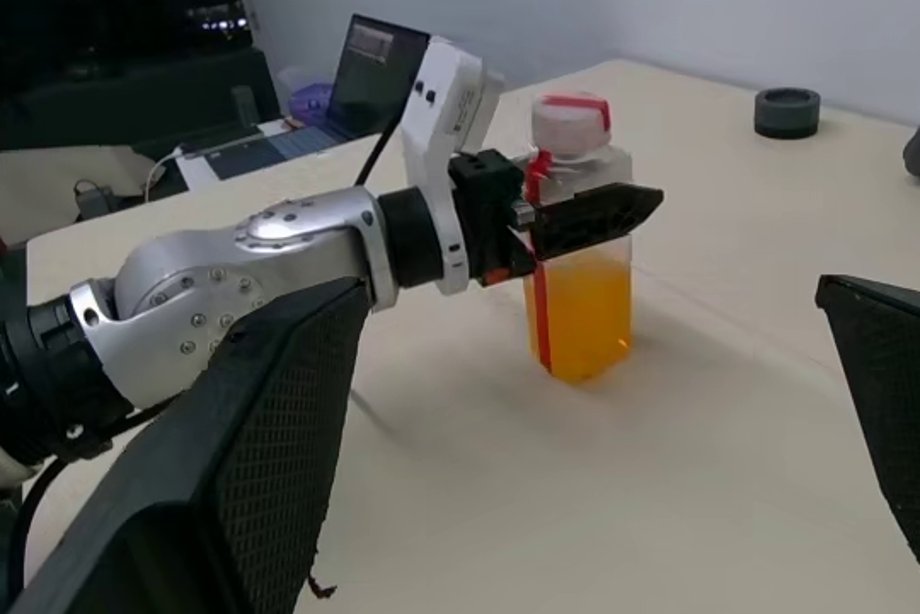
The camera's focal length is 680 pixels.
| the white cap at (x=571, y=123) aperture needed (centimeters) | 3.7 |
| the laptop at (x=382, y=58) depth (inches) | 39.8 |
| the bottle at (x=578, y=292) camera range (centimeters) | 36.1 |
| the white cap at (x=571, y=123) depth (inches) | 12.4 |
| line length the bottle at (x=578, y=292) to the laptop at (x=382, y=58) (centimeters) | 75.3 |
